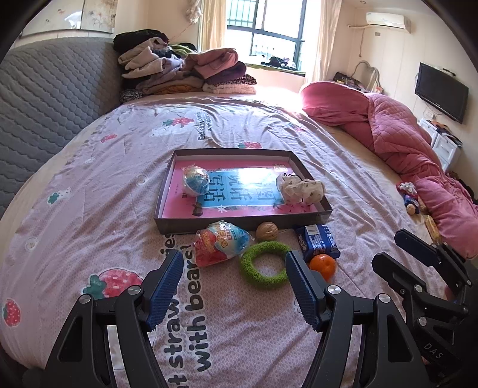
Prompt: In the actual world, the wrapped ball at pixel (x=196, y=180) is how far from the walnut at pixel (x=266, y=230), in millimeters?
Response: 141 millimeters

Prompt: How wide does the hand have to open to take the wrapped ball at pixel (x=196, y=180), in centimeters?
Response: 4.6 centimeters

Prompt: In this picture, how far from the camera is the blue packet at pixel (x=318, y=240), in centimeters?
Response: 26.0 centimeters

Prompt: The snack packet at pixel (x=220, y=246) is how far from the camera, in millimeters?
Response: 220 millimeters

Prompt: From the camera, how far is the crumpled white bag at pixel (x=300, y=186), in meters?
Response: 0.304 meters

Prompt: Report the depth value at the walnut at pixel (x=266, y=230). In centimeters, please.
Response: 26.6 centimeters

